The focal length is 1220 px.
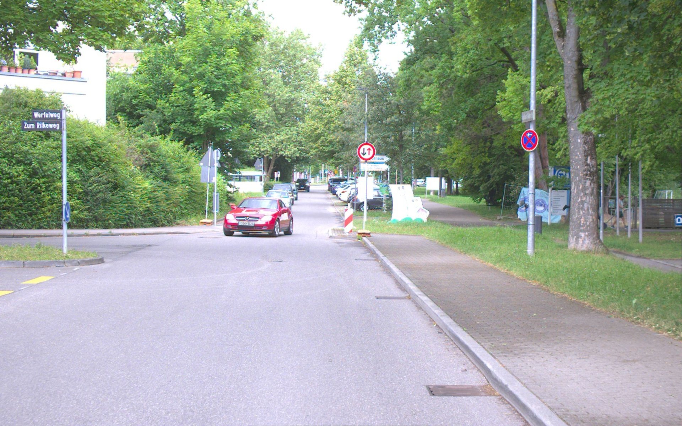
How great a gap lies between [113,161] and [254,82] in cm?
2462

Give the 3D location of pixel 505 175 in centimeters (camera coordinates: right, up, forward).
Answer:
(1051, 204, 7647)

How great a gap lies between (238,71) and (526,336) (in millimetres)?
49283

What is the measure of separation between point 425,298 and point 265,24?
52.0 m

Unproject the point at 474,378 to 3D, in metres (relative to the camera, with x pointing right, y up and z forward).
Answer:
(1.14, -1.41, 10.21)

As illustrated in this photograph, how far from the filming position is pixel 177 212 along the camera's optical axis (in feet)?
145

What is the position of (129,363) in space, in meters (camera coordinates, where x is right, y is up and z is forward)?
(-1.85, -1.37, 10.79)

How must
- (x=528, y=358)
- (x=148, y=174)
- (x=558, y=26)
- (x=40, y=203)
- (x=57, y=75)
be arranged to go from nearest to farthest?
(x=528, y=358)
(x=558, y=26)
(x=40, y=203)
(x=148, y=174)
(x=57, y=75)

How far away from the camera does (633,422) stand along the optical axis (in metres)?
7.60

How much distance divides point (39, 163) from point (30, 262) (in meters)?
15.0

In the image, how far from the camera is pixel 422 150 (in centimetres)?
5550

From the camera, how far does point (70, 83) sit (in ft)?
156

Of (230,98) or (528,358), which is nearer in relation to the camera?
(528,358)

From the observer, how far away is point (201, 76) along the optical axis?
6036 cm

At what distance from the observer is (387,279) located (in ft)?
70.6

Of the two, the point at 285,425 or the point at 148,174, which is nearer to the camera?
the point at 285,425

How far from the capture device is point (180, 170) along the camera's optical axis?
44045mm

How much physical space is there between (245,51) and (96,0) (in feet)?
109

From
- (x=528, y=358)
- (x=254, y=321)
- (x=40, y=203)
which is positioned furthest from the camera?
(x=40, y=203)

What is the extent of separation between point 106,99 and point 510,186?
32503mm

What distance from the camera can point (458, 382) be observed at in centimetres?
998

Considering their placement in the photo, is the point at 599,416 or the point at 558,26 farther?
the point at 558,26

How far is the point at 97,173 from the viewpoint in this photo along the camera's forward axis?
3815cm
